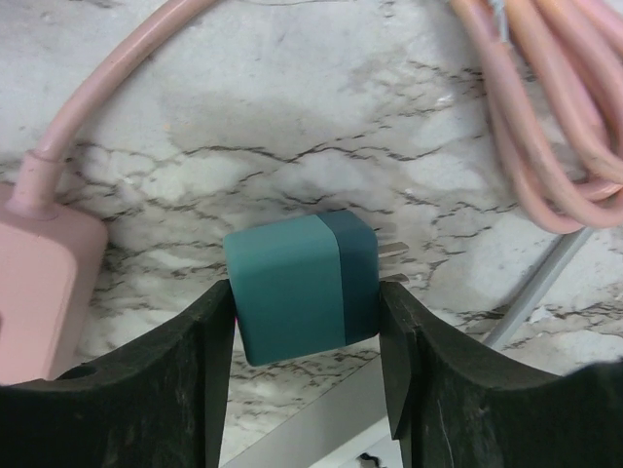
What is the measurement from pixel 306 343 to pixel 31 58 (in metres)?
0.120

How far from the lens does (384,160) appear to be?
144 mm

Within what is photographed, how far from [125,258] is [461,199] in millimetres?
124

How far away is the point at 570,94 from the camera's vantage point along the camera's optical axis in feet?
0.385

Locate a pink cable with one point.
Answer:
(585, 127)

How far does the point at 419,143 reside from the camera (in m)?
0.142

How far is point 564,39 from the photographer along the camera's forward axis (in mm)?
117

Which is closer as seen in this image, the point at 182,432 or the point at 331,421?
the point at 182,432

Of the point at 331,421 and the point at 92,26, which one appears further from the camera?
the point at 331,421

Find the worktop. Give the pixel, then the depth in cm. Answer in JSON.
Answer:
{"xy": [283, 127], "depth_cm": 13.9}

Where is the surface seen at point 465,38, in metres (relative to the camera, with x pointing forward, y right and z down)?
(0.129, 0.048, -0.061)

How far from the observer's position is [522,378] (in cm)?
6.2

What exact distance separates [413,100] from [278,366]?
11.6 centimetres

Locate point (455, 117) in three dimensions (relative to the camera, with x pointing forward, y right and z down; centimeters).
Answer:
(13.8, 4.8, -3.9)

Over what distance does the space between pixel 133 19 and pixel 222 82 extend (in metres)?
0.030

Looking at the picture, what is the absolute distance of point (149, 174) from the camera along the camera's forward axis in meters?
0.144

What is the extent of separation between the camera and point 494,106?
0.414 ft

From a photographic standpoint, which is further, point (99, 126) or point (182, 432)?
point (99, 126)

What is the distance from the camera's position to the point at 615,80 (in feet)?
0.389
